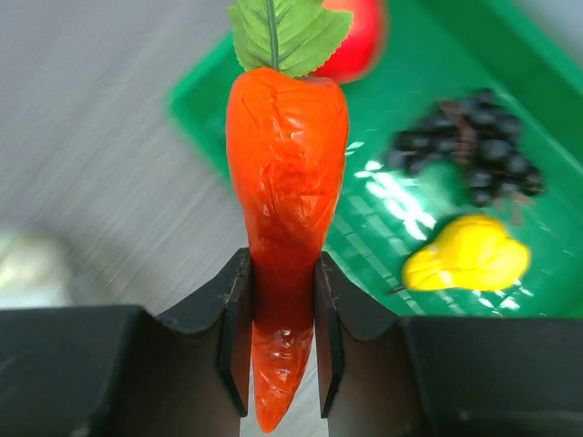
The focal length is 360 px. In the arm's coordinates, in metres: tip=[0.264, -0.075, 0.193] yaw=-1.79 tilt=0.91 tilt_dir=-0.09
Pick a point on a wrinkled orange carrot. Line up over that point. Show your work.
Wrinkled orange carrot: pixel (284, 173)
Going straight down, the gripper lands at: (286, 261)
Offset right in the image ≈ 0.008 m
Offset up in the image ≈ 0.029 m
Image right, in the arm's axes = (cos(yaw), sin(yaw)) = (cos(-1.79), sin(-1.79)) = (-0.217, -0.976)
Image up, in the arm's axes = (-sin(yaw), cos(yaw)) = (0.976, -0.217)
Move = offset right × image right + offset up × image up = 0.008 × (-0.217, -0.976) + 0.029 × (0.976, -0.217) = (0.027, -0.014) m
Target = tip + move = (0.264, -0.075) + (0.027, -0.014) = (0.291, -0.089) m
Length of the move = √(0.027² + (-0.014)²) = 0.030 m
Lined up before moving (within 0.02 m)? 0.030 ≥ 0.02, so no
